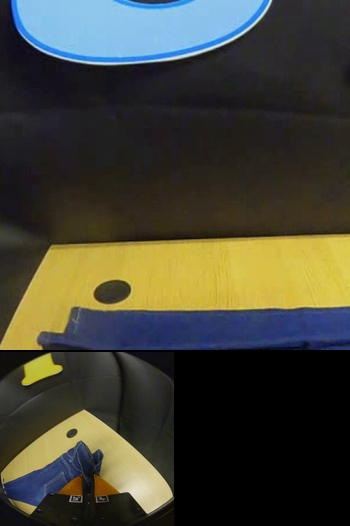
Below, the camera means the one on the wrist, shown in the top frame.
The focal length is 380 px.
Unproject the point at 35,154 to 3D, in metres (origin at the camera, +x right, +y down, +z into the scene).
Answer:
(-0.195, -0.040, 0.499)

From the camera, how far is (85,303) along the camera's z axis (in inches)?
19.53

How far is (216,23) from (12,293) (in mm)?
582

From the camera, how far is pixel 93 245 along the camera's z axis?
641 millimetres

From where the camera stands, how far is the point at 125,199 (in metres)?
0.557

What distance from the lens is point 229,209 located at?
56.9 centimetres

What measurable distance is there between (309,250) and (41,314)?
0.438m

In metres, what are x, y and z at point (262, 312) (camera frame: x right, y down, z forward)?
(0.109, 0.199, 0.439)

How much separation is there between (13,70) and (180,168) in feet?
0.903

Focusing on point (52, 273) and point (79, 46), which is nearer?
point (79, 46)

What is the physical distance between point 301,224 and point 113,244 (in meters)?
0.324

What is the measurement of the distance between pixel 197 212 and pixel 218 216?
34mm

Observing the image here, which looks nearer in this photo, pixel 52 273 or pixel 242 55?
pixel 242 55

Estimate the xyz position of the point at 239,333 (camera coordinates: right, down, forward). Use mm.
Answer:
(73, 213, 403)

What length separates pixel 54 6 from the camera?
37.1 centimetres

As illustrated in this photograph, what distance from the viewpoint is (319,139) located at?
483 millimetres

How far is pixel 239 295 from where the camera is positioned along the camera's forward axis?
482 mm

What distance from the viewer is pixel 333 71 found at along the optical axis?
1.387 ft

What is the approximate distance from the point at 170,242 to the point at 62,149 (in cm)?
26.1

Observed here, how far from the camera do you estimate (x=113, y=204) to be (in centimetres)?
56.3

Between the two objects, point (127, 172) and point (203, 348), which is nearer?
point (203, 348)
